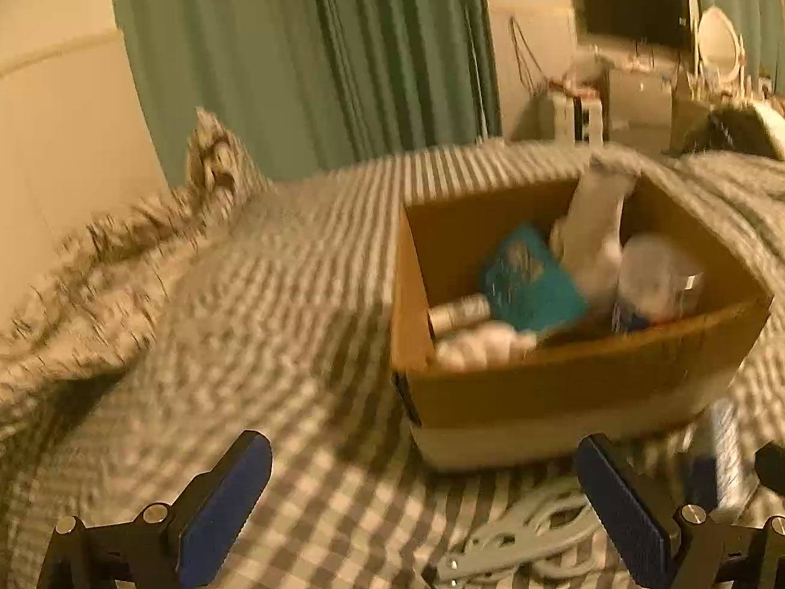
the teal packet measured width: 7.2 centimeters
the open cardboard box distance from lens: 15.9 centimeters
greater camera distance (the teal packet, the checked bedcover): the teal packet
